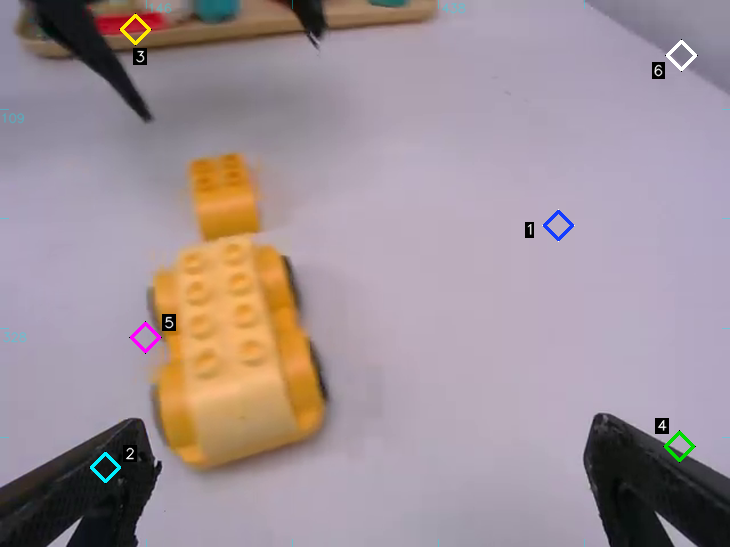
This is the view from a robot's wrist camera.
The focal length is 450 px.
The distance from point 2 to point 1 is 247mm.
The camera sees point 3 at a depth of 381mm.
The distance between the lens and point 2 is 79mm.
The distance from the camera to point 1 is 258mm.
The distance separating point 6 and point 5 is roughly 502mm.
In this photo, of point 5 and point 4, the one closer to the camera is point 4.
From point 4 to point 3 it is 477mm.
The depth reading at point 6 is 410mm.
